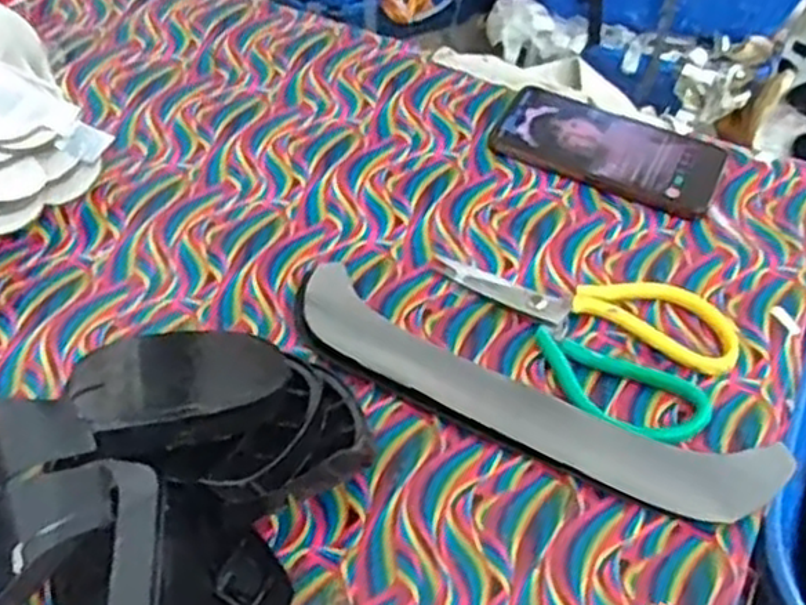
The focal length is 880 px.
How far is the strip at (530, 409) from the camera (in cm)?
49.5
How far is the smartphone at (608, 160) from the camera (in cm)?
63.5
